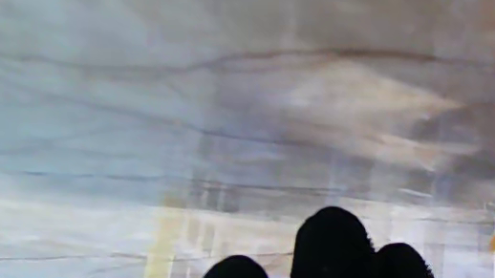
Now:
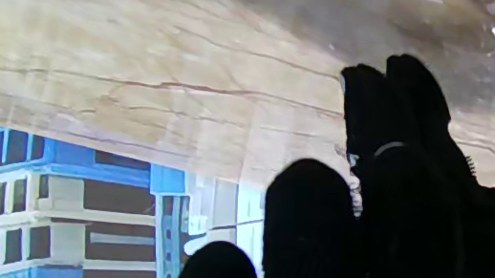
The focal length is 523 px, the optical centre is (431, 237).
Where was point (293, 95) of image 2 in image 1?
[448, 241]
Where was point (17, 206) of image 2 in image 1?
out of view
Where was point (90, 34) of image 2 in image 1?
[255, 229]
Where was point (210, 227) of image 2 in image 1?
out of view
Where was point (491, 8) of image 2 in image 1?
out of view
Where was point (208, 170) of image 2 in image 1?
out of view
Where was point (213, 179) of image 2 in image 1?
out of view
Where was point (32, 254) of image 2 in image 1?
out of view
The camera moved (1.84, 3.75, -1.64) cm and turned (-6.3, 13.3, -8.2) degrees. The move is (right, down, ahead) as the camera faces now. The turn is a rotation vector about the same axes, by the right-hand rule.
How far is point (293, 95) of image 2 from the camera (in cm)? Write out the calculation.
In image 1: (448, 241)
Lens distortion: small
Corrected for the turn = (448, 241) rotated by (6.3, -13.3, 8.2) degrees = (329, 176)
Shift in y = 176 - 95 = 81 px
Pixels from centre = 176 - 237 = -61 px
Depth = (focal length · move down - pixels from centre · move ahead) / shift = (523 · 3.75 - (-61) · (-1.64)) / 81 = (1961.25 - 100.04) / 81 = 1861.21 / 81 = 23.0 cm
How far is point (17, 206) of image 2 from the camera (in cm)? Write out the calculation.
In image 1: out of view, so can't triangulate
Depth by eye ≈ 30.7 cm
